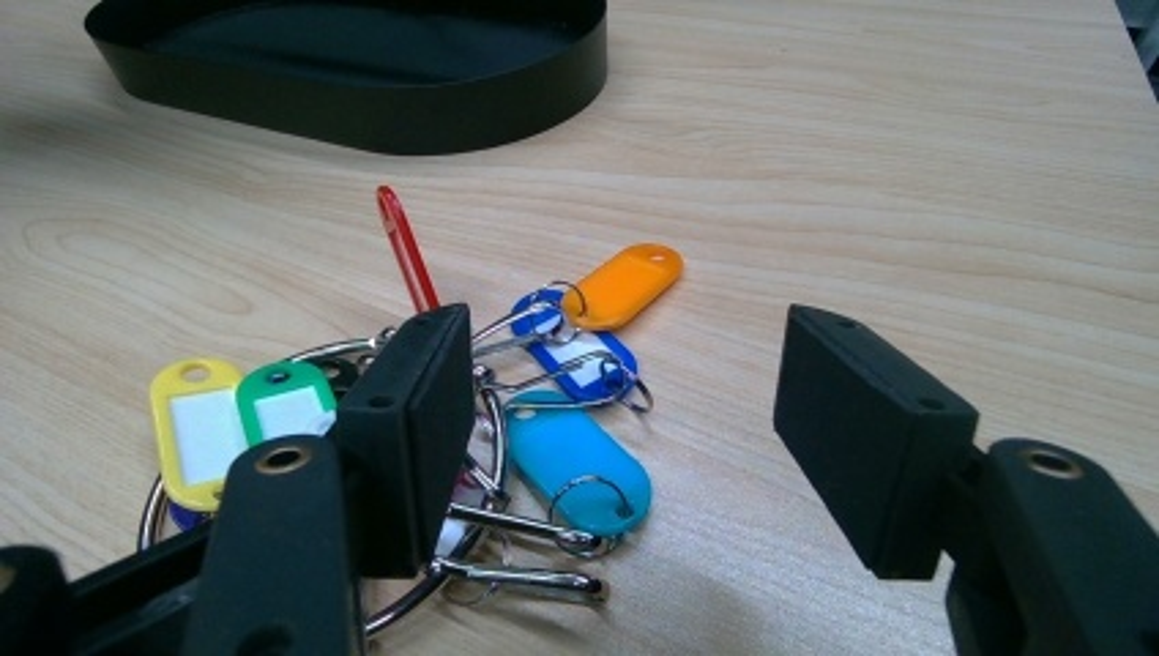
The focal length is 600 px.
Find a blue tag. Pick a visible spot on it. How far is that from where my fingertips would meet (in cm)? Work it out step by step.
Where the fingertips would meet: at (625, 362), depth ≈ 11.2 cm
Blue tag: at (580, 471), depth ≈ 13.6 cm
Ahead = object depth - fingertip depth = 13.6 - 11.2 = 2.4 cm
Right of the fingertips ≈ -0.8 cm
Down from the fingertips ≈ 2.6 cm
Straight-line distance = √(ahead² + right² + down²) = √(2.4² + (-0.8)² + 2.6²) = 3.6 cm
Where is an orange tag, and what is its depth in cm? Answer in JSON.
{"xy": [616, 291], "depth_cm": 18.0}
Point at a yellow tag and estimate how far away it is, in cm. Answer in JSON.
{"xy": [198, 430], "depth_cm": 14.3}
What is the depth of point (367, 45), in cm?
33.9
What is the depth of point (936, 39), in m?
0.31
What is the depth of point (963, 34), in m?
0.31
